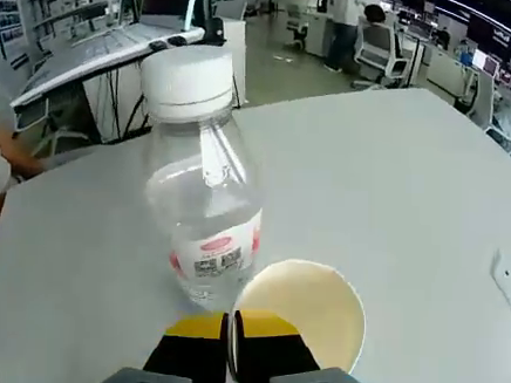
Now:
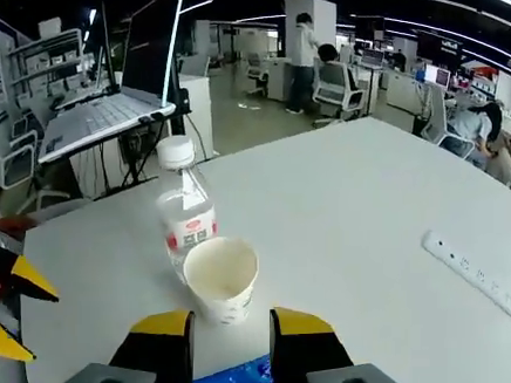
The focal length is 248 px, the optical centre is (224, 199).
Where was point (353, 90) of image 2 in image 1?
[398, 57]
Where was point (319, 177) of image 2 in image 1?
[384, 151]
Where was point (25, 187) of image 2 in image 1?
[39, 129]
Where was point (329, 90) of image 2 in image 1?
[373, 53]
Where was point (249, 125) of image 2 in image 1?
[284, 76]
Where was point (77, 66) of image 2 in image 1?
[105, 8]
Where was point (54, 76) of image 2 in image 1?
[80, 18]
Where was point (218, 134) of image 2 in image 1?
[251, 82]
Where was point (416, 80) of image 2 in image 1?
[461, 62]
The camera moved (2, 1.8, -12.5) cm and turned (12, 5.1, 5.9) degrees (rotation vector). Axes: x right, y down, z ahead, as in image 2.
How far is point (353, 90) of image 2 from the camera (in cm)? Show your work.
In image 1: (398, 57)
Lens distortion: too large to triangulate
Depth by eye: about 225.2 cm
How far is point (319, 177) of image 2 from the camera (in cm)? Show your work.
In image 1: (384, 151)
Lens distortion: too large to triangulate
Depth by eye: about 48.0 cm
